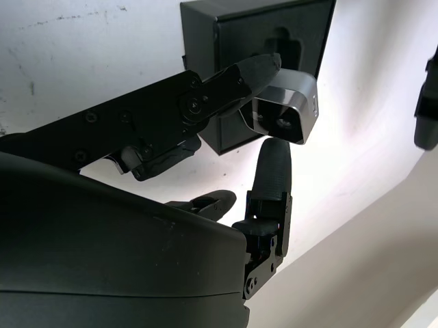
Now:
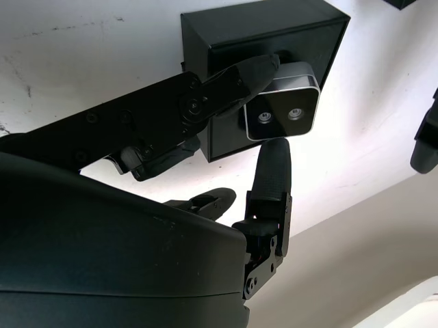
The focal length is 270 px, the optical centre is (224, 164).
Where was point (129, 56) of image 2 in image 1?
[132, 48]
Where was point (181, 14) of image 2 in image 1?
[181, 3]
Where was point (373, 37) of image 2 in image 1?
[352, 31]
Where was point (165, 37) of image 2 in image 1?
[166, 28]
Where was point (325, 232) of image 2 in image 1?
[331, 251]
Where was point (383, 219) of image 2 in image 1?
[385, 229]
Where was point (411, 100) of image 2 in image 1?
[393, 96]
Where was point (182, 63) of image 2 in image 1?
[183, 57]
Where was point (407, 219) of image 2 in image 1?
[409, 226]
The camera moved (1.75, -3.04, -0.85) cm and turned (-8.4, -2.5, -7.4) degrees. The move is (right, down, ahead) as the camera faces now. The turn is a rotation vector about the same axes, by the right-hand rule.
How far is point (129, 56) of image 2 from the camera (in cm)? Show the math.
Same point in image 1: (132, 48)
Lens distortion: small
Without the rotation = (132, 48) rotated by (8.4, 2.5, 7.4) degrees = (157, -12)
Shift in y = -12 - 56 = -68 px
Pixels from centre = -12 - 164 = -176 px
Depth = (focal length × move down - pixels from centre × move ahead) / shift = (270 × (-3.04) - (-176) × (-0.85)) / (-68) = (-820.8 - 149.6) / (-68) = -970.4 / (-68) = 14.3 cm
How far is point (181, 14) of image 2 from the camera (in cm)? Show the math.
Same point in image 1: (181, 3)
Lens distortion: small
Without the rotation = (181, 3) rotated by (8.4, 2.5, 7.4) degrees = (215, -59)
Shift in y = -59 - 14 = -73 px
Pixels from centre = -59 - 164 = -223 px
Depth = (focal length × move down - pixels from centre × move ahead) / shift = (270 × (-3.04) - (-223) × (-0.85)) / (-73) = (-820.8 - 189.55) / (-73) = -1010.35 / (-73) = 13.8 cm
